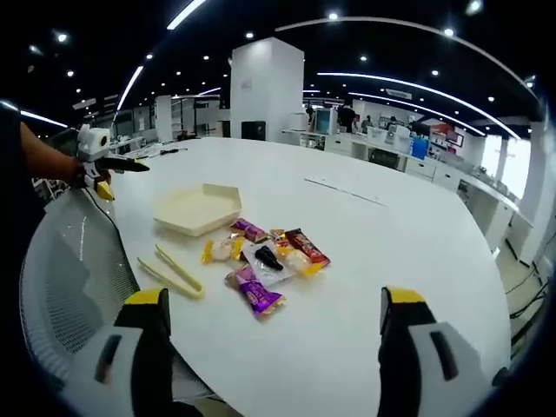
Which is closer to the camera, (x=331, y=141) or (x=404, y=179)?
(x=404, y=179)

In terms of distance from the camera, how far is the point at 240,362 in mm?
143

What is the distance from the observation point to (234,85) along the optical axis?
290.8 centimetres

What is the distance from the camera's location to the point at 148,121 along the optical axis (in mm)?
4618

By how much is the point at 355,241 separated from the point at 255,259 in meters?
0.20

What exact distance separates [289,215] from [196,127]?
21.025 feet

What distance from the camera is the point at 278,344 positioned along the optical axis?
0.546 ft

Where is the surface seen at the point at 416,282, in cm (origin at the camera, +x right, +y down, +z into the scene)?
(24.3, 12.5, 22.8)

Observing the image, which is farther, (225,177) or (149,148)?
(149,148)

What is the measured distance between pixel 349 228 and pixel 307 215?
0.334 feet

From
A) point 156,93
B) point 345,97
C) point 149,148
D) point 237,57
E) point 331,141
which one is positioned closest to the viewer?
point 149,148

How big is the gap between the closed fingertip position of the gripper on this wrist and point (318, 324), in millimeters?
113

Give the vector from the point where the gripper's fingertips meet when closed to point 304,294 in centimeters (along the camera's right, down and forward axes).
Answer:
(2.9, 6.0, 10.5)

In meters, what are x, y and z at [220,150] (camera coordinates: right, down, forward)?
(-0.355, -0.385, 1.096)

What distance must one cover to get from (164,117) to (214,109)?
1.79 metres

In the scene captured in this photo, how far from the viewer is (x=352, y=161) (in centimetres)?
97.3

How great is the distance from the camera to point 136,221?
36.4cm

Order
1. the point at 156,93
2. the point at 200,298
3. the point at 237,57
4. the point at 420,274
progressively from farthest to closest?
the point at 156,93 > the point at 237,57 > the point at 420,274 > the point at 200,298

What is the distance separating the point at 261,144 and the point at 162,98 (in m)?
5.88

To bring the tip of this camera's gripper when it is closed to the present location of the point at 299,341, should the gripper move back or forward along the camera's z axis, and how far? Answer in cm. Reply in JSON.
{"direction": "forward", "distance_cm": 4.2}

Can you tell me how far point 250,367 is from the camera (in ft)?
0.46

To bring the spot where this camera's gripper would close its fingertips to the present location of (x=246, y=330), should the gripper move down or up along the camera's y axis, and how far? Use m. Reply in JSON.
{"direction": "down", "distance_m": 0.086}

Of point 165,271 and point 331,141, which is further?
point 331,141

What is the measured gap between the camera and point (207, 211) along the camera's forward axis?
16.07 inches

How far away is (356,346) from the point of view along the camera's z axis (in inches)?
6.15

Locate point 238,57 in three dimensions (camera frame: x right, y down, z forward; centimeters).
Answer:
(-72.3, -298.5, 259.1)

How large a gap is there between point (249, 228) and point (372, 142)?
93.62 inches
